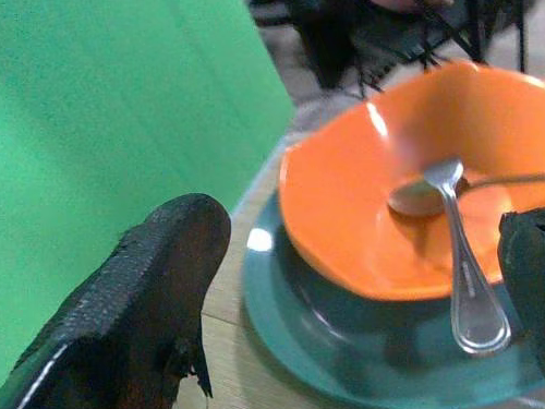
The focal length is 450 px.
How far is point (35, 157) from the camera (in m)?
0.251
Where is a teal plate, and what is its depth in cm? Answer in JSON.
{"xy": [376, 356], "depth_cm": 23.2}
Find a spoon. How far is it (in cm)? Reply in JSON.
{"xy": [414, 199], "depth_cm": 30.0}
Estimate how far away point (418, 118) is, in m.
0.317
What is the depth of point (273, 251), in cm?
29.7
